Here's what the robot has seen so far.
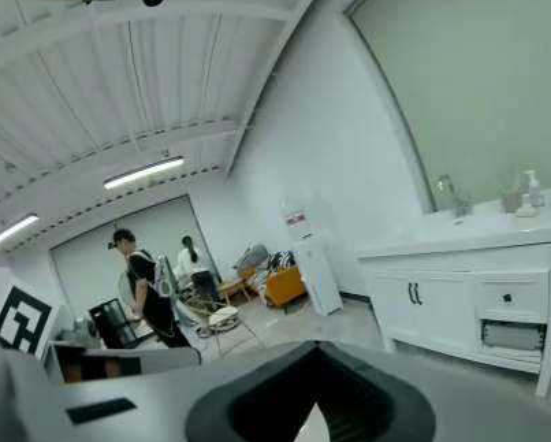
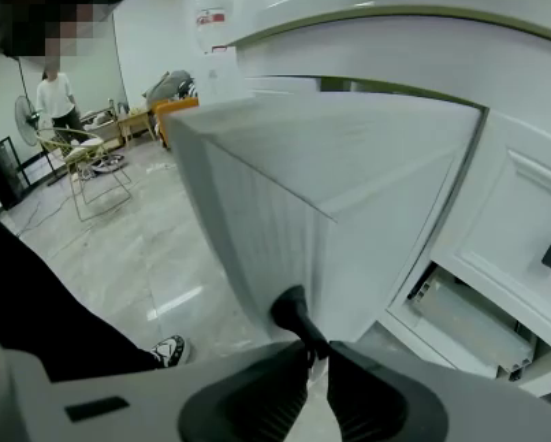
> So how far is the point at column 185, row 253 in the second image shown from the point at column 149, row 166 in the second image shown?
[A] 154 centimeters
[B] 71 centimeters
A
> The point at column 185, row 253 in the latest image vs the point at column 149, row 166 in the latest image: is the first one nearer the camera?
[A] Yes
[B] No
A
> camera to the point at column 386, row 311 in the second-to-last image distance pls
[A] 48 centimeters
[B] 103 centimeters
B
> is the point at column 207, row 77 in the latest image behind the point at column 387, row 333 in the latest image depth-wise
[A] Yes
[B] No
A
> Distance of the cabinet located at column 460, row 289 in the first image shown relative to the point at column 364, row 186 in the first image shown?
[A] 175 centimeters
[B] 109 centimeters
B
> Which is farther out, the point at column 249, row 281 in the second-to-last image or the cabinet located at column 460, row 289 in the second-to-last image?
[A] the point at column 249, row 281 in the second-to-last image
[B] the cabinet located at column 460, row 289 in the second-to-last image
A
